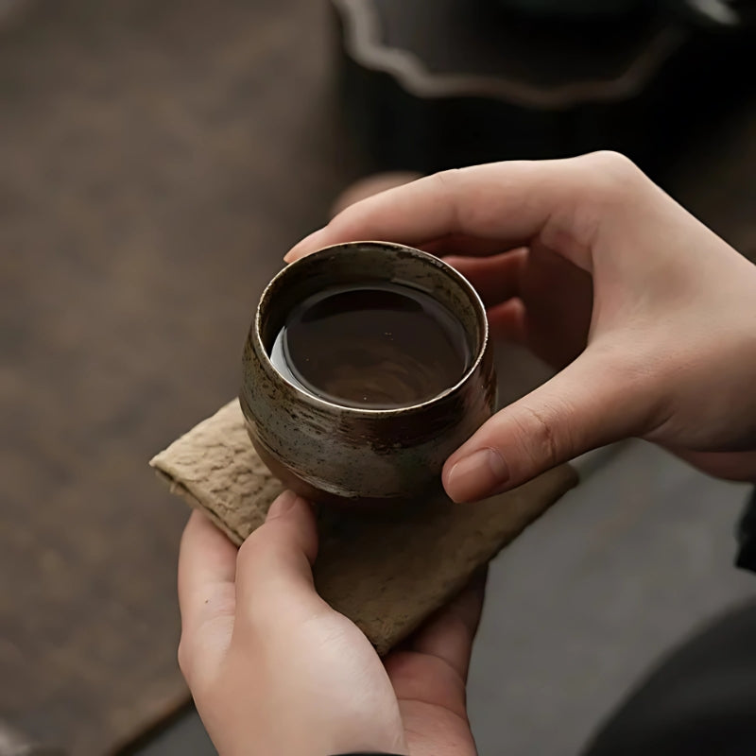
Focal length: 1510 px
Could you tell me the width of the cup rim @ (x=383, y=411) in inches?
Answer: 2.6
How far does the cup rim @ (x=383, y=411) lie from the point of view of this shot in inches?
Answer: 15.9
